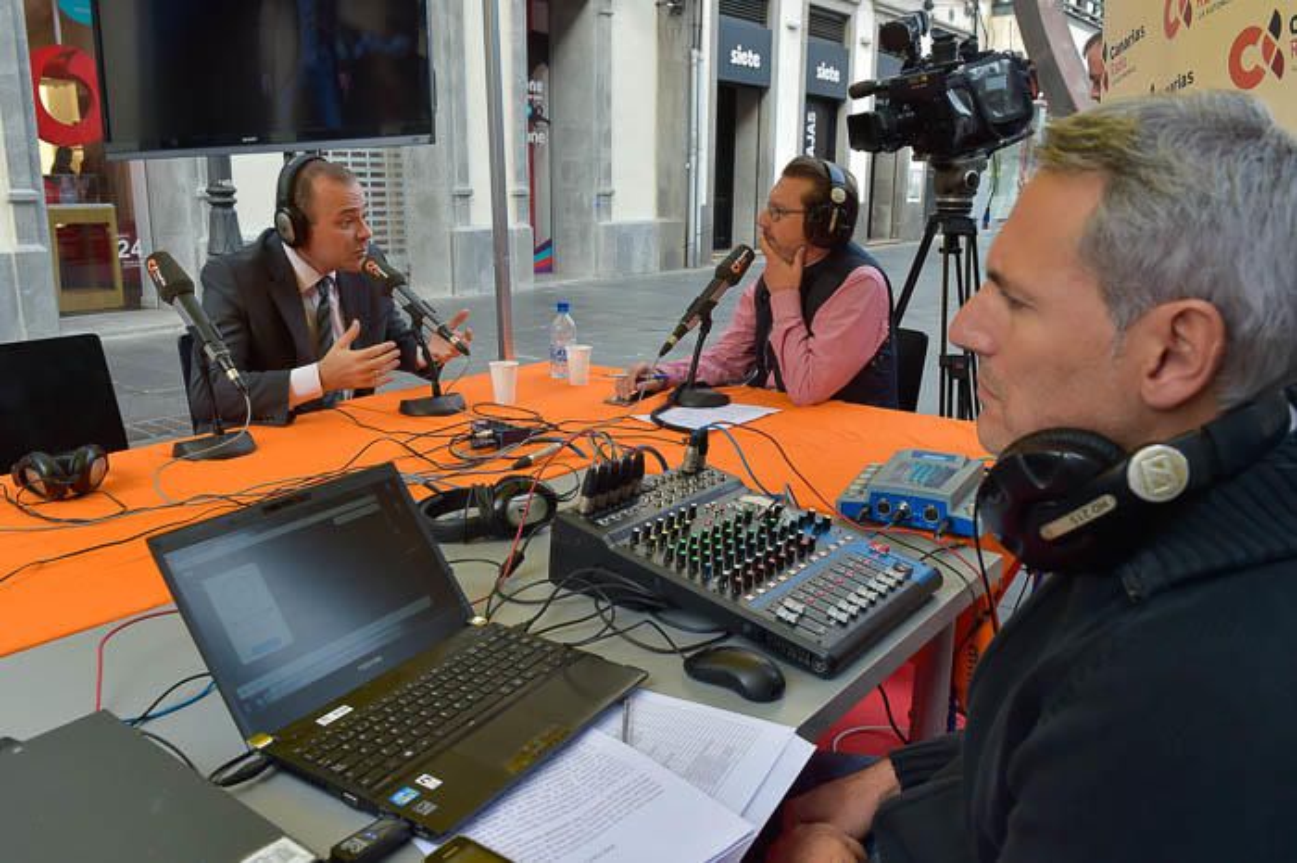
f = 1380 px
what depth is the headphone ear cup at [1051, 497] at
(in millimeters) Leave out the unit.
980
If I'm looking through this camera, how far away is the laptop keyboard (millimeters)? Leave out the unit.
1145
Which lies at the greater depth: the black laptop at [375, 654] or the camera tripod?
camera tripod
